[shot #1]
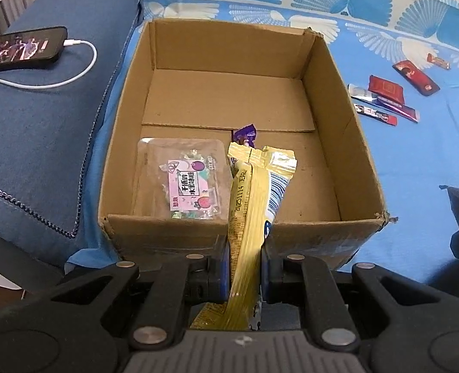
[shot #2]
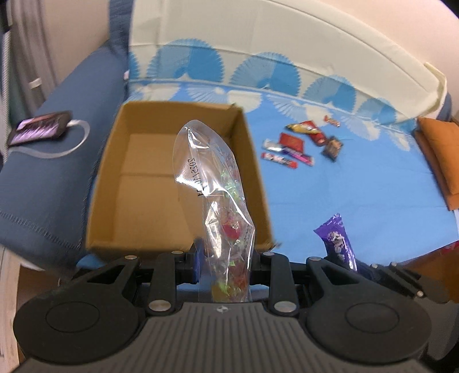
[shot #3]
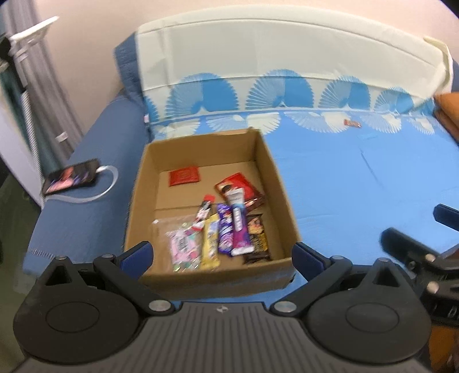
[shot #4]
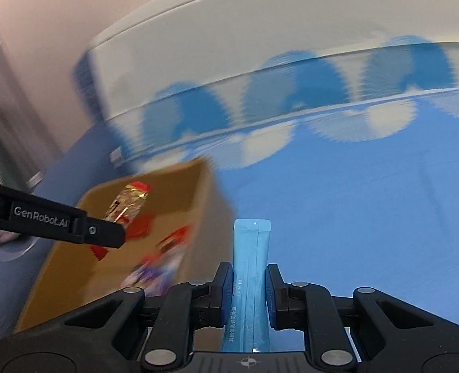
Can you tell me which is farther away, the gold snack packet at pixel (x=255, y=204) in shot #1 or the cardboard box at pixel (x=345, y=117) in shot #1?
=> The cardboard box.
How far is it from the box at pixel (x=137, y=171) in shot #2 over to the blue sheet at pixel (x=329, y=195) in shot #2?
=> 0.504 metres.
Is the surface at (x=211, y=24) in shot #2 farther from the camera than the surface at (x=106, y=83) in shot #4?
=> No.
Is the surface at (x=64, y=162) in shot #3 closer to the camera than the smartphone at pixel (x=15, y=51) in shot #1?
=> No.
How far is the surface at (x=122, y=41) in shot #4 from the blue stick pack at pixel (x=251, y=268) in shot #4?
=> 0.780 metres.
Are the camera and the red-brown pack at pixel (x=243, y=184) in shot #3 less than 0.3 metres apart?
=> No.
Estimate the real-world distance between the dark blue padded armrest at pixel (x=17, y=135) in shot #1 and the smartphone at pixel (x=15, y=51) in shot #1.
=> 0.132 metres.
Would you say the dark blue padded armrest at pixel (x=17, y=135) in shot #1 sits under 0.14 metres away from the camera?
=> No.
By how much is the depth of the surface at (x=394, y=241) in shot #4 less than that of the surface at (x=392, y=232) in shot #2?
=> 0.127 metres.
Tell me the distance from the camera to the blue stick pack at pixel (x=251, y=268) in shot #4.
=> 0.133 metres.
